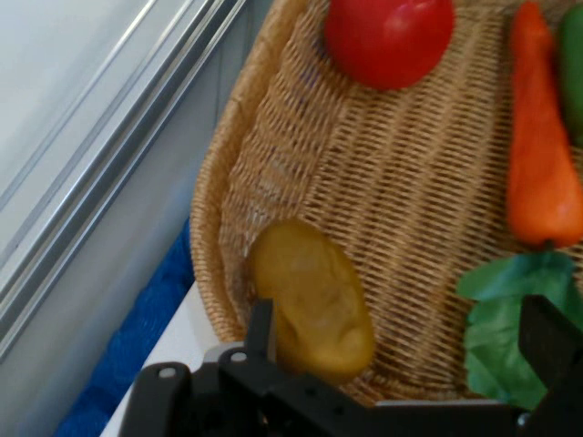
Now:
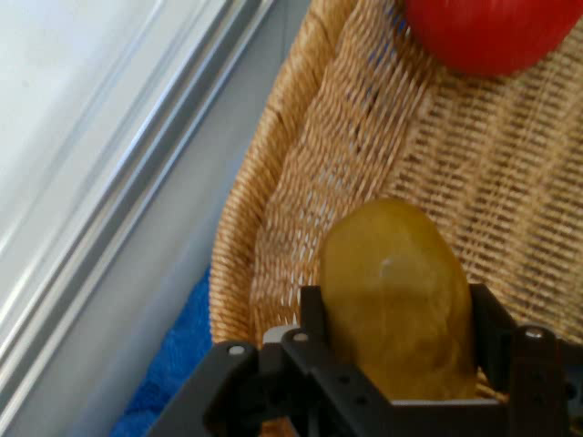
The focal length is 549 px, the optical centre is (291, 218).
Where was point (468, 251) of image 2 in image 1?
[379, 213]
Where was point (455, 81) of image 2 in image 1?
[363, 96]
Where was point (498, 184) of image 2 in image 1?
[398, 166]
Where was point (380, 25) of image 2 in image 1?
[308, 53]
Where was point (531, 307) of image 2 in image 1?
[424, 251]
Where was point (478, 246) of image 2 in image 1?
[386, 209]
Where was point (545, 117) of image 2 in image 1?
[428, 120]
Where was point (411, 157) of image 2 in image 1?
[334, 148]
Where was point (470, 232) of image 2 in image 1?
[380, 200]
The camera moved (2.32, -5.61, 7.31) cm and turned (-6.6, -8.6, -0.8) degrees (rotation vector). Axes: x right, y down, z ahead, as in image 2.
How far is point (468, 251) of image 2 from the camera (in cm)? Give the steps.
Same point in image 1: (379, 213)
Lens distortion: small
Corrected for the turn = (379, 213) rotated by (6.6, 8.6, 0.8) degrees = (468, 150)
Parallax in y = 150 − 251 = -101 px
Pixels from centre = 150 − 218 = -68 px
Depth = (focal length × move down − pixels from centre × move ahead) ÷ parallax = (549 × (-5.61) − (-68) × 7.31) ÷ (-101) = (-3079.89 − (-497.08)) ÷ (-101) = -2582.81 ÷ (-101) = 25.6 cm
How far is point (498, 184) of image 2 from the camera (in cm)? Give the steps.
Same point in image 1: (398, 166)
Lens distortion: small
Corrected for the turn = (398, 166) rotated by (6.6, 8.6, 0.8) degrees = (491, 100)
Parallax in y = 100 − 184 = -84 px
Pixels from centre = 100 − 218 = -118 px
Depth = (focal length × move down − pixels from centre × move ahead) ÷ parallax = (549 × (-5.61) − (-118) × 7.31) ÷ (-84) = (-3079.89 − (-862.58)) ÷ (-84) = -2217.31 ÷ (-84) = 26.4 cm
